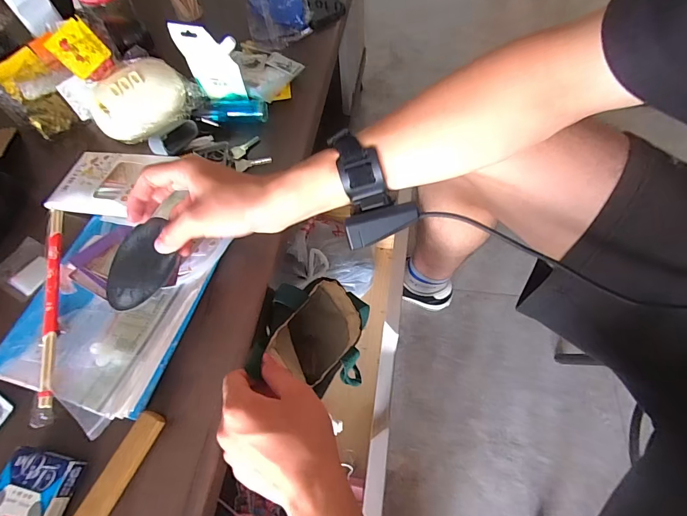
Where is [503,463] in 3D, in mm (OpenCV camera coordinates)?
(299, 385, 690)

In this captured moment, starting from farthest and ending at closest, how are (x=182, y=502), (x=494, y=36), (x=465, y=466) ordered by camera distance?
(x=494, y=36) → (x=465, y=466) → (x=182, y=502)

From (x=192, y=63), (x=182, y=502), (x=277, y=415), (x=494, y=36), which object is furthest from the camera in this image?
(x=494, y=36)

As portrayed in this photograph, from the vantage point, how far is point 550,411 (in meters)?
0.730

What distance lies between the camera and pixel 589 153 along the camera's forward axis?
334mm

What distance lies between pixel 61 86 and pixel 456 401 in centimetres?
85.0

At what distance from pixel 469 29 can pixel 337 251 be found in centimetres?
134.5

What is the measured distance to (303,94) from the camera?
0.584 meters

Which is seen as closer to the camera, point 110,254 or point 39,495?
point 39,495

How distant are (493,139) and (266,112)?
35.1 centimetres

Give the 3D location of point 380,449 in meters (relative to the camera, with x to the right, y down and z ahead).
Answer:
(0.037, 0.196, 0.377)

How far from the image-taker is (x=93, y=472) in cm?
32.6

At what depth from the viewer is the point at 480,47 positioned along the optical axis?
1.515 meters

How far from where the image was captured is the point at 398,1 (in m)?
1.335

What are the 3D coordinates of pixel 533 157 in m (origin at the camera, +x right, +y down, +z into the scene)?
(0.174, -0.092, 0.339)

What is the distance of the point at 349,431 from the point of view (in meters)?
0.512

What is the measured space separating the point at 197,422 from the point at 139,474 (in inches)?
2.37

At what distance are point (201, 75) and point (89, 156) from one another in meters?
0.190

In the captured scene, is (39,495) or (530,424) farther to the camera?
(530,424)

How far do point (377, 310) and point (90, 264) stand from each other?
40.7 cm

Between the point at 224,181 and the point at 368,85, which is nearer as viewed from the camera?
the point at 224,181

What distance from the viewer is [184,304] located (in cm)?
39.0

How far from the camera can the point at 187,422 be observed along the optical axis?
35.6cm
